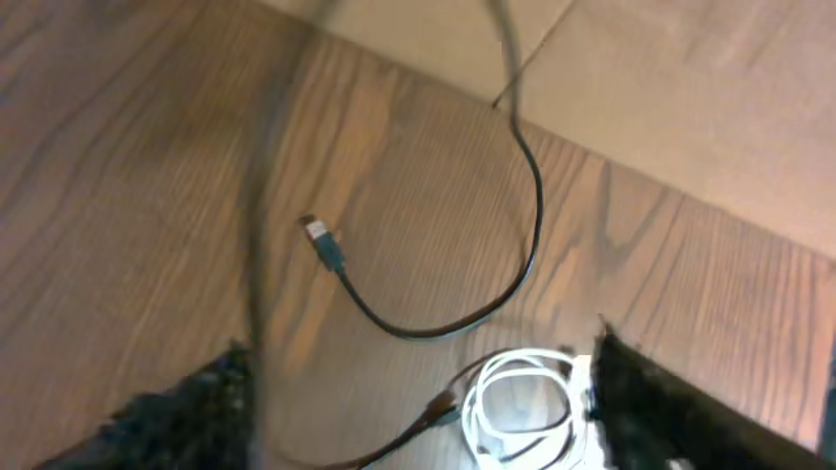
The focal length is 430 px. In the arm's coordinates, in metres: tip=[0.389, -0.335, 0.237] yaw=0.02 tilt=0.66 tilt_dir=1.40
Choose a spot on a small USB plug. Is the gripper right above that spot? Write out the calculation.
Small USB plug: at (320, 236)
Where the gripper would land: (369, 346)
Error right in the picture ~ -0.041 m
Error up in the picture ~ 0.084 m
Picture right, in the arm's axes = (cos(yaw), sin(yaw)) = (cos(0.02), sin(0.02)) = (1.000, 0.020)
Picture up, in the arm's axes = (-sin(yaw), cos(yaw)) = (-0.020, 1.000)
Move = error right * picture right + error up * picture up = -0.041 * (1.000, 0.020) + 0.084 * (-0.020, 1.000) = (-0.043, 0.083) m
Target = tip + move = (0.389, -0.335) + (-0.043, 0.083) = (0.346, -0.252) m
Distance to move = sqrt((-0.043)**2 + 0.083**2) = 0.093 m
Lined up (within 0.02 m)? 0.093 >= 0.02, so no
